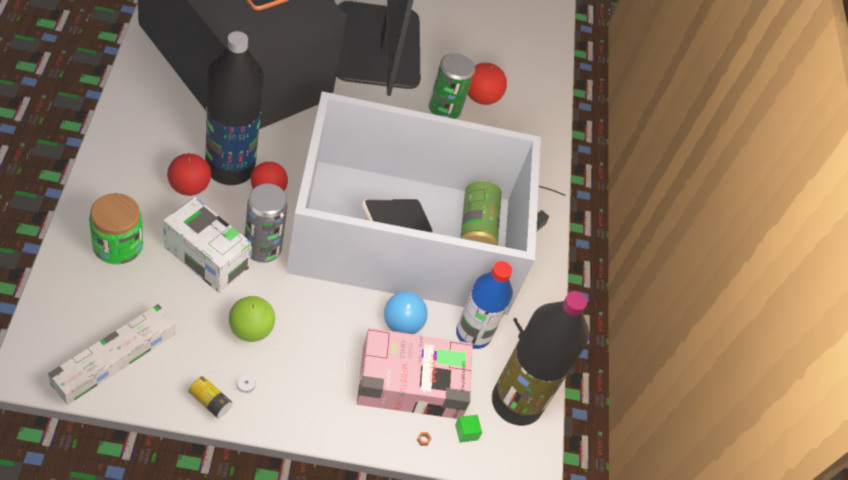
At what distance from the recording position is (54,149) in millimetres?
2536

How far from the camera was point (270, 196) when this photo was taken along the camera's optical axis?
1.641m

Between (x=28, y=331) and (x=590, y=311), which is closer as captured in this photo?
(x=28, y=331)

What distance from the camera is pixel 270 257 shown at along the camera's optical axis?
5.660 ft

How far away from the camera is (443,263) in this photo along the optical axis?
1.667 meters

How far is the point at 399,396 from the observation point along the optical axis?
5.217 ft

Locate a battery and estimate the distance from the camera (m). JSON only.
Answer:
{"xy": [210, 397], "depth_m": 1.550}

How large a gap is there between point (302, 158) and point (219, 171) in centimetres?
16.3

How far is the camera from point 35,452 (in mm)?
2105

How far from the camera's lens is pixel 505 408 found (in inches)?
64.25

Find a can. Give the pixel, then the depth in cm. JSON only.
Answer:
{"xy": [451, 85], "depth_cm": 191.8}

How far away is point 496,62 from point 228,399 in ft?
3.050

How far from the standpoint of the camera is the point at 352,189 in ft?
6.098

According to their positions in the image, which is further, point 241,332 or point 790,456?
point 241,332

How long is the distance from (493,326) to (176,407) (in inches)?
19.92

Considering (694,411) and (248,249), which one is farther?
(694,411)

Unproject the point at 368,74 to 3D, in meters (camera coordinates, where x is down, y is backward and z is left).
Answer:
(-0.320, -2.017, 0.107)

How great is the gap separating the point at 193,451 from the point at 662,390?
96.9cm

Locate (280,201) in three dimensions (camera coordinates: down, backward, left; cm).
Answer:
(-6.0, -163.9, 22.5)
